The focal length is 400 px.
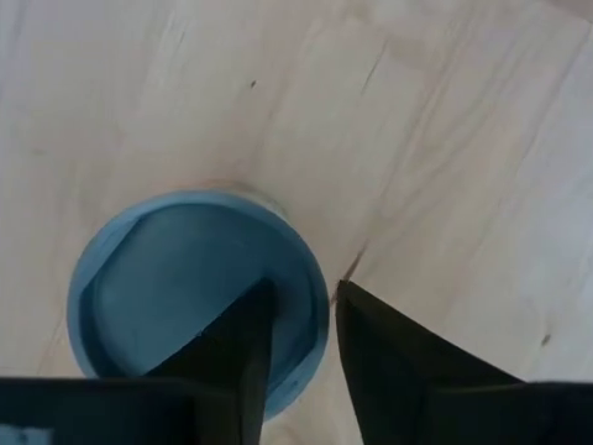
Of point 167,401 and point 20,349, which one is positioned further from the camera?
point 20,349

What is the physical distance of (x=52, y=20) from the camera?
0.404ft

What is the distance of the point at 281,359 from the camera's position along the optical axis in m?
0.100

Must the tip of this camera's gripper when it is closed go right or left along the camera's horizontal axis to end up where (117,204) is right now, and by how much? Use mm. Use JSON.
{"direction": "left", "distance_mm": 64}

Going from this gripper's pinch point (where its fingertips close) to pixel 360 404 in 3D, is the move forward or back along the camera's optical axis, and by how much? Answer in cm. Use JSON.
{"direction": "back", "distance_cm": 2.3}

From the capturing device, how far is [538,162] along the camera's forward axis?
15.2 centimetres

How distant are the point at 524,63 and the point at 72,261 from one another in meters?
0.174

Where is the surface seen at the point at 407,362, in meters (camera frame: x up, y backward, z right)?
(-0.022, -0.065, 0.017)

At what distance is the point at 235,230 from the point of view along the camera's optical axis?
0.316 ft

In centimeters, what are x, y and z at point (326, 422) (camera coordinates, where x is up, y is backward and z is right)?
(-8.0, -16.0, 1.2)

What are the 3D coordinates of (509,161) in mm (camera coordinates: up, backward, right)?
(22, -151, 77)

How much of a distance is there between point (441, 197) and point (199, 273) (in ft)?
0.312

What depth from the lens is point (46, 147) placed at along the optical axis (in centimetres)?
13.0

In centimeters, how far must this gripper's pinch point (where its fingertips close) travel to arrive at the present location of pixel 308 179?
4.8

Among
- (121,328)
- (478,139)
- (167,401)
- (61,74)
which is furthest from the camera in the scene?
(478,139)

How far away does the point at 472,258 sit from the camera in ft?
0.511

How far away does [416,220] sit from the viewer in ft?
0.493

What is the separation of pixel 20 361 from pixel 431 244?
0.161 meters

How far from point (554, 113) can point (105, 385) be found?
0.167 m

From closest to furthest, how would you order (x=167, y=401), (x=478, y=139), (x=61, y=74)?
(x=167, y=401)
(x=61, y=74)
(x=478, y=139)

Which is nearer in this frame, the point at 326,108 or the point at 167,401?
the point at 167,401

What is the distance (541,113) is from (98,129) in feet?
0.510

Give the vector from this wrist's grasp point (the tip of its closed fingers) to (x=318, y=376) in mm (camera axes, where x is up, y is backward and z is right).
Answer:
(-40, -46, 7)

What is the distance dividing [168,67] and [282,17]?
0.041m

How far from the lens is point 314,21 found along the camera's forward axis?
134mm

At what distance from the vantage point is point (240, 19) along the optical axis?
13.0cm

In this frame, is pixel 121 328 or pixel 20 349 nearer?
pixel 121 328
